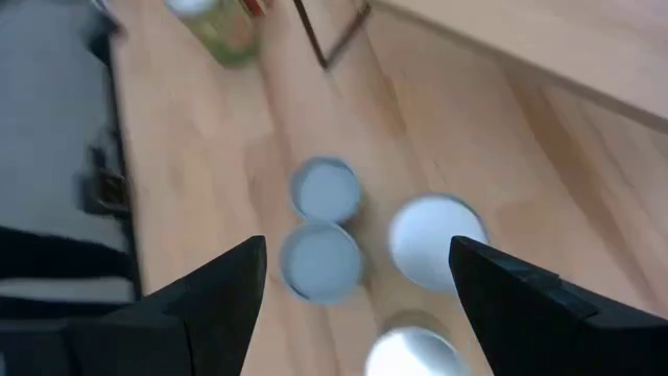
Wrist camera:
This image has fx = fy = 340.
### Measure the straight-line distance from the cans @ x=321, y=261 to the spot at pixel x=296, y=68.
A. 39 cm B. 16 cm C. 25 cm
C. 25 cm

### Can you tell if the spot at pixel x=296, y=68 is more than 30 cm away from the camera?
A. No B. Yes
B. Yes

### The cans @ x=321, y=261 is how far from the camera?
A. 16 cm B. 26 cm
B. 26 cm

